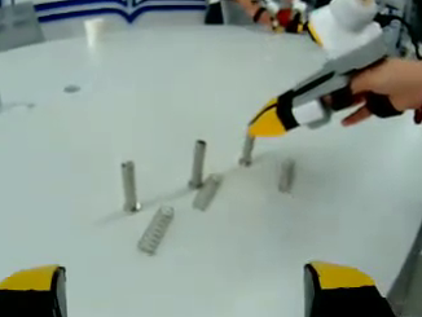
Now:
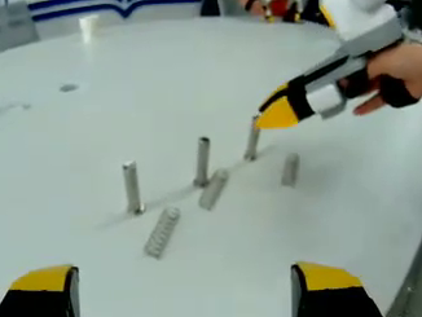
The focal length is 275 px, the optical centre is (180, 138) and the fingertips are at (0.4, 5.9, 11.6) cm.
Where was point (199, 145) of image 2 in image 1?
[196, 148]
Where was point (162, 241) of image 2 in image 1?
[157, 238]
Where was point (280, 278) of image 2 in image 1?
[280, 279]
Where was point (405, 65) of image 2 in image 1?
[389, 81]
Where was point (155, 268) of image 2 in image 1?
[149, 265]
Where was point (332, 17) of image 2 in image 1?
[318, 35]
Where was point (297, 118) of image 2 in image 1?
[284, 128]
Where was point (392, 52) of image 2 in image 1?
[376, 69]
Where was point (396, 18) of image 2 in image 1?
[384, 36]
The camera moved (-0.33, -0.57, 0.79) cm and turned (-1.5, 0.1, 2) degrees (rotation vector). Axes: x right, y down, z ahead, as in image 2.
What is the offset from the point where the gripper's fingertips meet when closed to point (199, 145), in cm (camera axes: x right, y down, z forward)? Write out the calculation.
Same point in image 1: (196, 148)
Lens distortion: small
Corrected for the turn = (196, 148) rotated by (1.5, -0.1, -2) degrees = (196, 140)
Parallax in y = 140 - 145 = -5 px, too small to triangulate
Depth by eye: about 26.9 cm
Right of the camera = (x - centre x) * depth / focal length = (199 - 180) * 26.9 / 275 = 1.9 cm
Down from the camera = (y - centre y) * depth / focal length = (145 - 138) * 26.9 / 275 = 0.7 cm
Offset = (right, down, depth) - fingertips = (1.9, 0.7, 26.9) - (0.4, 5.9, 11.6) = (1.5, -5.2, 15.3) cm
Between the fingers? no
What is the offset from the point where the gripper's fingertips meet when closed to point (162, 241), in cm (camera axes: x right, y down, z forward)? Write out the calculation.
Same point in image 1: (157, 238)
Lens distortion: small
Corrected for the turn = (157, 238) rotated by (1.5, -0.1, -2) degrees = (160, 231)
Parallax in y = 231 - 241 = -10 px
Pixels from centre = 231 - 138 = 93 px
Depth = (focal length * move down - pixels from centre * move ahead) / parallax = (275 * (-0.57) - 93 * 0.79) / (-10) = (-156.75 - 73.47) / (-10) = -230.22 / (-10) = 23.0 cm
Right of the camera: about -1.6 cm
Down from the camera: about 9.1 cm
Offset = (right, down, depth) - fingertips = (-1.6, 9.1, 23.0) - (0.4, 5.9, 11.6) = (-2.0, 3.2, 11.4) cm
Between the fingers? no
